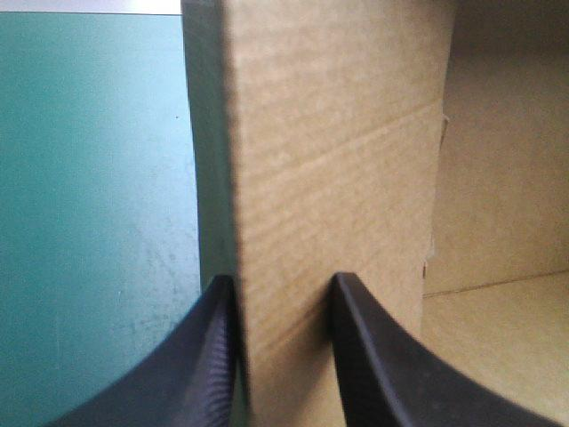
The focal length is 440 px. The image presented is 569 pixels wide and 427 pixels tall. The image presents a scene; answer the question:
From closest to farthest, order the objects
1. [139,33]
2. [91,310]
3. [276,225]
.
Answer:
[276,225] → [91,310] → [139,33]

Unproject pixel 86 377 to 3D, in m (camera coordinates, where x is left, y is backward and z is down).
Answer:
(0.122, -0.278, 0.117)

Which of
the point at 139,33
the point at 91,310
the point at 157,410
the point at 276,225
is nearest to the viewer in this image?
the point at 157,410

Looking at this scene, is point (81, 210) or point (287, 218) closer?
point (287, 218)

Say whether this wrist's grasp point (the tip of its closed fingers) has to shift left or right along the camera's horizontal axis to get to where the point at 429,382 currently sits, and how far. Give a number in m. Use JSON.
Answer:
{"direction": "right", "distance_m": 0.022}

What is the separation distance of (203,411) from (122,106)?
1.165 feet

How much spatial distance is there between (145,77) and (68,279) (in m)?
0.193

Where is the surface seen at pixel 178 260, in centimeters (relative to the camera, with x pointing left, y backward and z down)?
(7.6, -32.5, 5.1)

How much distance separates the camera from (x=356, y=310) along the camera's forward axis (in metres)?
0.094

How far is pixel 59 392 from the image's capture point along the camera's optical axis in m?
0.272

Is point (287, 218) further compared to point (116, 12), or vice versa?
point (116, 12)

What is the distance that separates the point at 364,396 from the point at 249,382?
30 mm

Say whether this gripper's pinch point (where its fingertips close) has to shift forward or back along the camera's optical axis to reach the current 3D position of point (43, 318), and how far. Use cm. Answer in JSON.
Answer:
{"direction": "forward", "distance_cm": 17.0}

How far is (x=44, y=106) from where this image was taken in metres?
0.369

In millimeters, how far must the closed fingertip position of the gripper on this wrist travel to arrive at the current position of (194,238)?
226

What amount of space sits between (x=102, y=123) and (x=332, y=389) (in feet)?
1.032

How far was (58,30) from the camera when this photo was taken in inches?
16.19

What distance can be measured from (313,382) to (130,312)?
0.709 feet

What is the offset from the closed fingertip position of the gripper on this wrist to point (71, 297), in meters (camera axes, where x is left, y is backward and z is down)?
(0.143, -0.179, 0.040)

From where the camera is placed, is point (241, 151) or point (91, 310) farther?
point (91, 310)

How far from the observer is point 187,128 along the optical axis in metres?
0.384

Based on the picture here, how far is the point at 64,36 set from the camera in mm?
408

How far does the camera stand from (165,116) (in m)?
0.386

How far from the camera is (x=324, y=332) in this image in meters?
0.119

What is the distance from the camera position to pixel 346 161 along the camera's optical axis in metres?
0.111

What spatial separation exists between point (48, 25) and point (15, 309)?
0.870ft

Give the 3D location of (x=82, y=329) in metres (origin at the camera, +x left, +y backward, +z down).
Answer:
(0.130, -0.291, 0.091)
